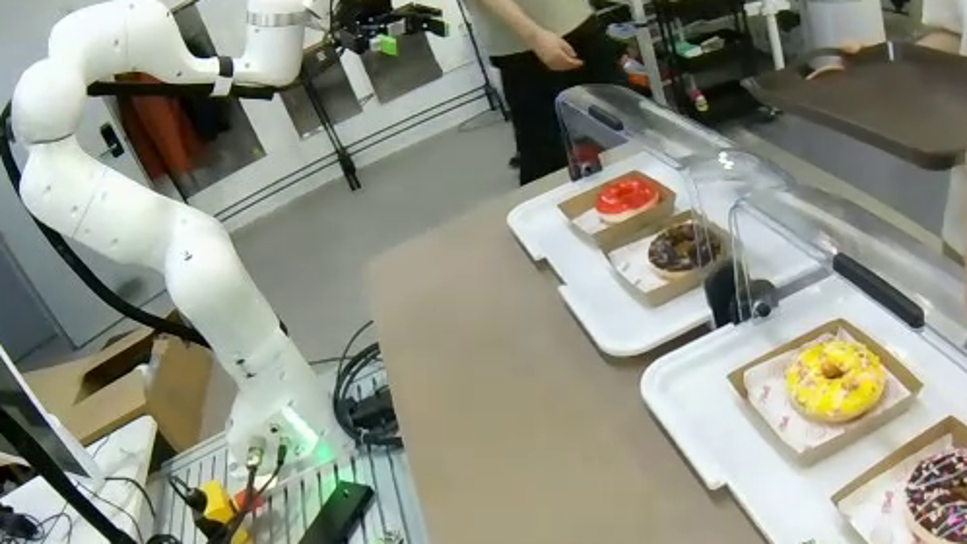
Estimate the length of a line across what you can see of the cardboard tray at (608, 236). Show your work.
Real size ~ 15.1 cm
Opposite edges: (575, 229), (670, 190)
Size in the image = sqrt((670 - 575)**2 + (229 - 190)**2) = 103 px
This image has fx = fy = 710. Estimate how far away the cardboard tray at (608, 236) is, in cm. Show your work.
Depth = focal length * real size / size in the image = 710 * 15.1 / 103 = 104.1 cm
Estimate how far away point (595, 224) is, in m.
1.023
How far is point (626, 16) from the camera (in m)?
3.227
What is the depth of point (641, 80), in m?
3.242
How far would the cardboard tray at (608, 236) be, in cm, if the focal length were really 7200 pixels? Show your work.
Depth = focal length * real size / size in the image = 7200 * 15.1 / 103 = 1055.5 cm
